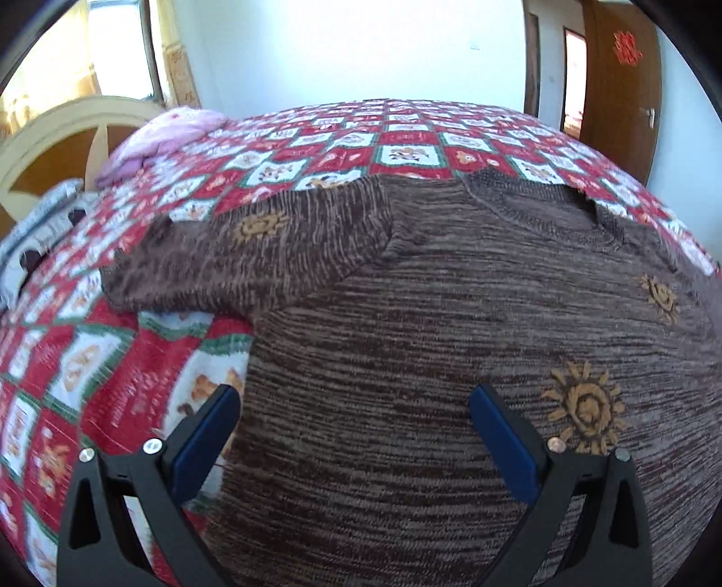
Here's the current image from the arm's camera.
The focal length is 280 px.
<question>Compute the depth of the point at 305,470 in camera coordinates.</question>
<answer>3.7 inches</answer>
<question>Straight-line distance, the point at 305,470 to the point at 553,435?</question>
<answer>4.2 inches</answer>
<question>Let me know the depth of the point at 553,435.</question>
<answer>3.5 inches</answer>
